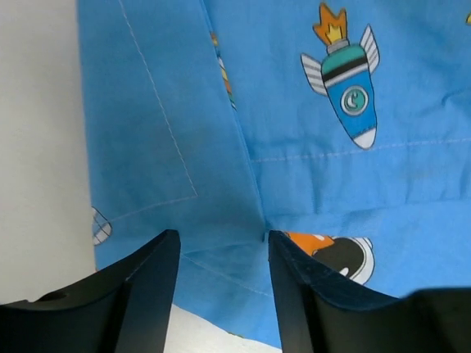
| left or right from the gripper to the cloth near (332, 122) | Right. |
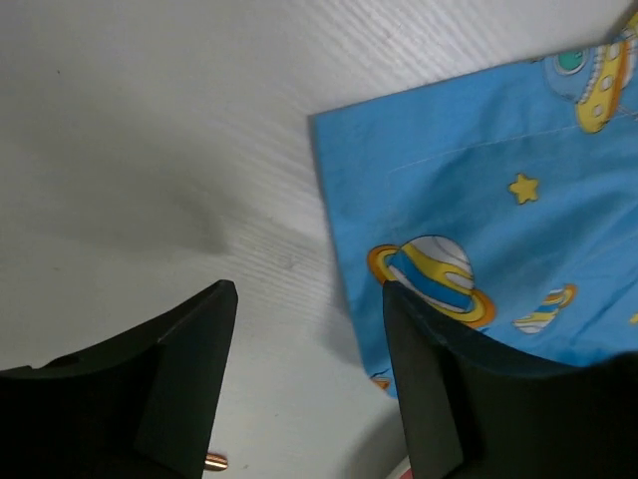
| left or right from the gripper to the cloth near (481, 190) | Right. |
